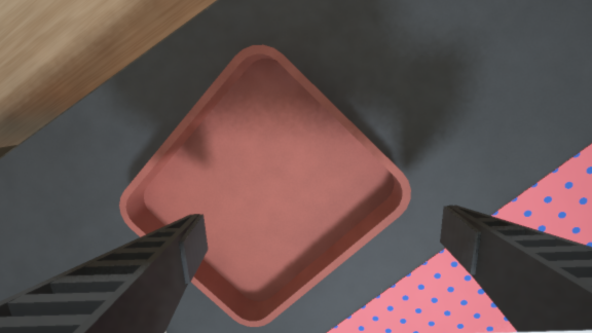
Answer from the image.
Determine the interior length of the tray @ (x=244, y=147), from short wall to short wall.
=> around 12.6 centimetres
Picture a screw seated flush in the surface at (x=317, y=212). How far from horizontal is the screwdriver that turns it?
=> around 90°
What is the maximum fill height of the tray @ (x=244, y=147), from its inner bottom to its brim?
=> around 1.5 centimetres
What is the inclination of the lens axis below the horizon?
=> around 73°
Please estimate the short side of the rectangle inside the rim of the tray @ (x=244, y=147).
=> around 10.8 centimetres
